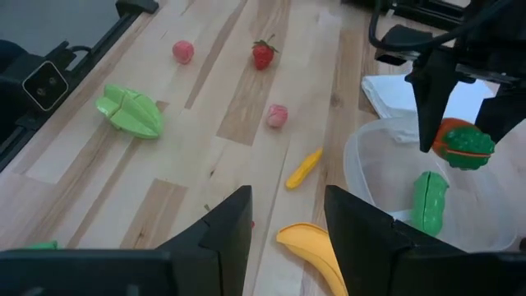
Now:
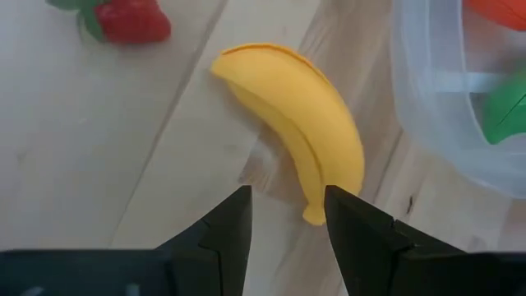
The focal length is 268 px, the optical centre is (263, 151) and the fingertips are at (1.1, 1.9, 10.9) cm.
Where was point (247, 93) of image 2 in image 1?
[297, 248]
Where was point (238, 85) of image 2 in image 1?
[291, 245]
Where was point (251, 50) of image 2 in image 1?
[294, 227]
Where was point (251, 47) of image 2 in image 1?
[294, 225]
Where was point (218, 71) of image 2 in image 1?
[279, 241]
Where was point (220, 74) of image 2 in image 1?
[281, 242]
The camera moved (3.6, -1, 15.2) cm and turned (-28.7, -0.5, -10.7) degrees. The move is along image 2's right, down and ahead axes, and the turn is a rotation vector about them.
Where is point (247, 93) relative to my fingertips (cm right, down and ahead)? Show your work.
Same point in image 1: (297, 248)
Lens distortion: small
Without the rotation = (297, 248) rotated by (28.7, 0.5, 10.7) degrees = (292, 115)
Disparity in x = 292 − 247 = 45 px
Pixels from centre = 292 − 263 = 29 px
Depth = (focal length × move right − pixels from centre × move ahead) / disparity = (268 × 3.6 − 29 × 15.2) / 45 = (964.8 − 440.8) / 45 = 524 / 45 = 11.6 cm
Right of the camera = (x − centre x) × depth / focal length = (247 − 263) × 11.6 / 268 = -0.7 cm
Down from the camera = (y − centre y) × depth / focal length = (93 − 151) × 11.6 / 268 = -2.5 cm
From the fingertips = (right, down, depth) − fingertips = (-0.7, -2.5, 11.6) − (1.1, 1.9, 10.9) = (-1.8, -4.4, 0.7) cm
Is that point where the fingertips would close? no
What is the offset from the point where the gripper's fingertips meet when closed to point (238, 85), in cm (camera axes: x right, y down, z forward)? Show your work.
Same point in image 1: (291, 245)
Lens distortion: small
Without the rotation = (291, 245) rotated by (28.7, 0.5, 10.7) degrees = (287, 111)
Disparity in x = 287 − 238 = 49 px
Pixels from centre = 287 − 263 = 24 px
Depth = (focal length × move right − pixels from centre × move ahead) / disparity = (268 × 3.6 − 24 × 15.2) / 49 = (964.8 − 364.8) / 49 = 600 / 49 = 12.2 cm
Right of the camera = (x − centre x) × depth / focal length = (238 − 263) × 12.2 / 268 = -1.1 cm
Down from the camera = (y − centre y) × depth / focal length = (85 − 151) × 12.2 / 268 = -3.0 cm
From the fingertips = (right, down, depth) − fingertips = (-1.1, -3.0, 12.2) − (1.1, 1.9, 10.9) = (-2.2, -4.9, 1.3) cm
Is that point where the fingertips would close? no
